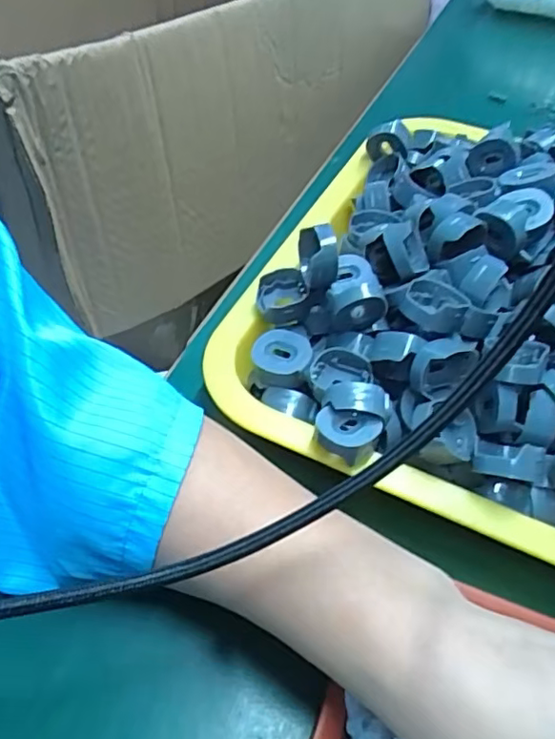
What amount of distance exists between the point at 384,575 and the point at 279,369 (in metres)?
0.114

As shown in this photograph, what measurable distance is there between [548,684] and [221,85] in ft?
1.391

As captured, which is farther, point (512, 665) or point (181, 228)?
point (181, 228)

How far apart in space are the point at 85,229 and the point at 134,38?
124 mm

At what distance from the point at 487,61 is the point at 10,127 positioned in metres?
0.518

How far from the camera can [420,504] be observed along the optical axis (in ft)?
0.790

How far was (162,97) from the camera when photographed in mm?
410

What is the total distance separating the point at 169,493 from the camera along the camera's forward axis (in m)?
0.206

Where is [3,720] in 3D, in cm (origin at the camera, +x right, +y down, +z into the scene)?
(-10.1, 12.9, 20.6)

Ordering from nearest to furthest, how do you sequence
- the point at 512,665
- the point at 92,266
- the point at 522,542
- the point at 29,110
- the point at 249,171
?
the point at 512,665
the point at 522,542
the point at 29,110
the point at 92,266
the point at 249,171

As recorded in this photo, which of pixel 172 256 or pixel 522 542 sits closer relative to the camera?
pixel 522 542

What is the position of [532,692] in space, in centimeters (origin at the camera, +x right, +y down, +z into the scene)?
(6.7, 8.6, 15.4)

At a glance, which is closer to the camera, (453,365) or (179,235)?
(453,365)

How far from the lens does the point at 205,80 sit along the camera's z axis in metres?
0.431

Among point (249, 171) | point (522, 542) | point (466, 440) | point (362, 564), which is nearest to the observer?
point (362, 564)

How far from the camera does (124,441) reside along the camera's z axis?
8.24 inches

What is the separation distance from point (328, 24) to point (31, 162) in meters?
0.290

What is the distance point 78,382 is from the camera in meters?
0.217

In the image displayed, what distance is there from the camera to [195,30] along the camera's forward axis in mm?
420

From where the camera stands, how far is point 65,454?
20.1 centimetres

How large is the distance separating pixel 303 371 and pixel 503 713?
0.517 feet

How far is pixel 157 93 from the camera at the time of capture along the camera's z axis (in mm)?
407

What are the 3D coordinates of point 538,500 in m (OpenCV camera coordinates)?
(0.110, 0.056, 0.254)
